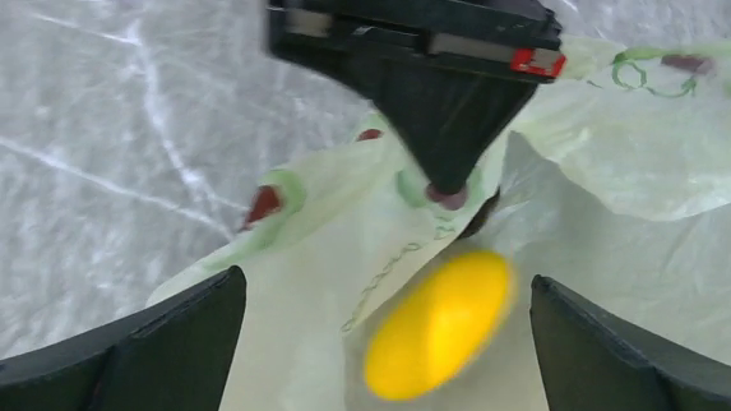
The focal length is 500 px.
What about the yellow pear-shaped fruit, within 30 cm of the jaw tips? Yes.
